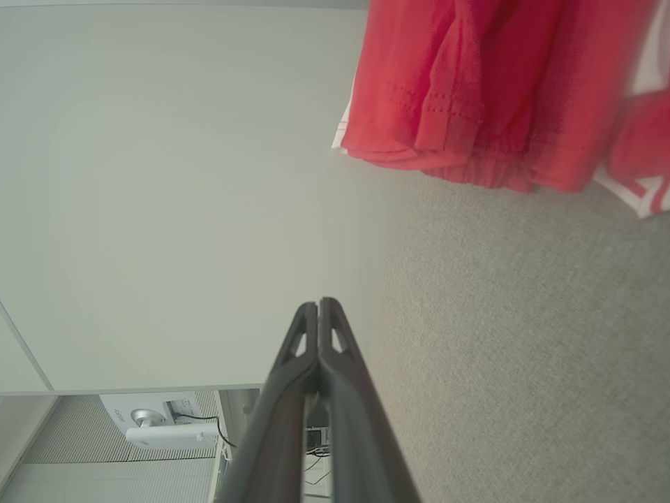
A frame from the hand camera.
Q: At which pixel can you see any garment, and how far away, in centimetres? Write "none" for anything that's not in the picture.
A: column 498, row 98, 14.1 centimeters
Q: How distant is the surface at column 53, row 151 from the surface at column 9, row 239 in centimetres? Answer in a sentence.
A: I'd say 23.0 centimeters.
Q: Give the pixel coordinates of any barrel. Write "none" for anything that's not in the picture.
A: none
Q: What's the distance between the surface at column 269, row 121 and the surface at column 375, row 40 in centimetres? Answer in a sentence.
A: That's roughly 52.7 centimeters.
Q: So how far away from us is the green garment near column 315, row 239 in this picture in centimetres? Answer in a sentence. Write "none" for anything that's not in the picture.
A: none
